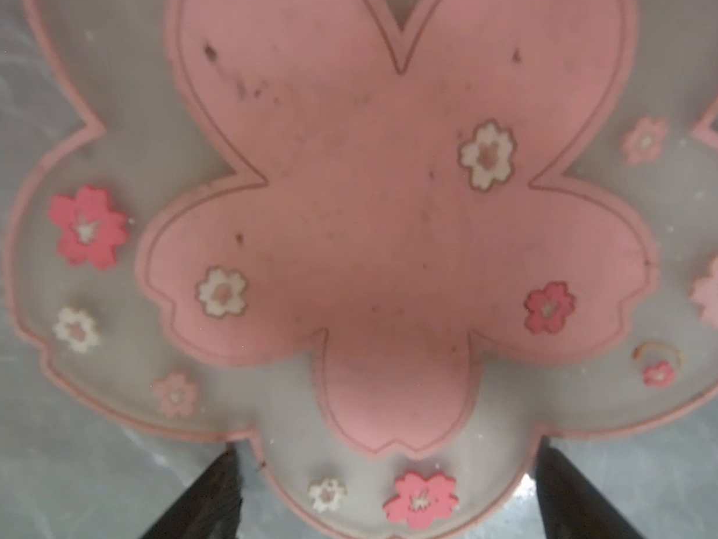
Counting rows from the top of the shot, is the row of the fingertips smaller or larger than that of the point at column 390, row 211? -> larger
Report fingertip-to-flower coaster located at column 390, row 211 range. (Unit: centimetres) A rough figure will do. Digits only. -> 6
